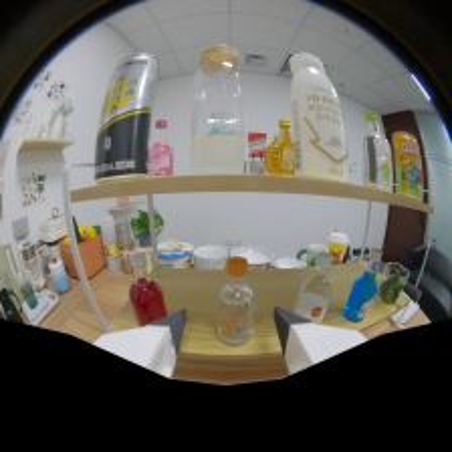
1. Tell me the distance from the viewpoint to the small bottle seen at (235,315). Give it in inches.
5.8 in
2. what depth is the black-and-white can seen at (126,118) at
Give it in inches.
4.2 in
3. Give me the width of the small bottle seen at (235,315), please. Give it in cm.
3.2 cm
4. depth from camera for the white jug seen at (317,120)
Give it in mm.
109 mm
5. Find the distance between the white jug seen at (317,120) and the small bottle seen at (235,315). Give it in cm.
18.6 cm
